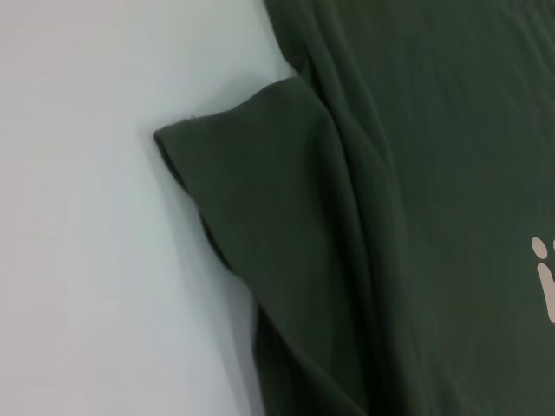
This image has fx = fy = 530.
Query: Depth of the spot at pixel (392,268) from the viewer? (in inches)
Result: Its depth is about 9.1 inches.
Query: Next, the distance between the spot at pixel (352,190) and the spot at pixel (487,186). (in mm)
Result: ~106 millimeters
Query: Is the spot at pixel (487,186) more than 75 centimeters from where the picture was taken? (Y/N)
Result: N
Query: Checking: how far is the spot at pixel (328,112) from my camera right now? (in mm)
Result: Its depth is about 255 millimeters.
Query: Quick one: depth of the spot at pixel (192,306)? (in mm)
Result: Around 188 millimeters.
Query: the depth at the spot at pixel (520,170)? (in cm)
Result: I'd estimate 32.7 centimeters.
